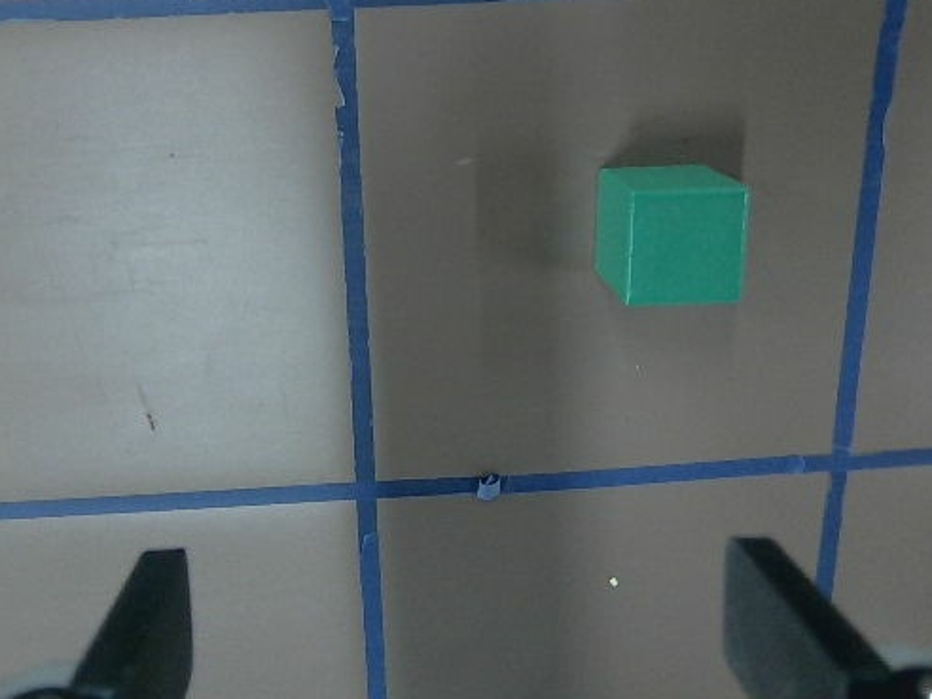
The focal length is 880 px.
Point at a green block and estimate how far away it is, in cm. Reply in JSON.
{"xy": [669, 220], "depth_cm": 36.4}
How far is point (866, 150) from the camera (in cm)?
40.2
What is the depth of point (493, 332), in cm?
42.2
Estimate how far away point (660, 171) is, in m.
0.392
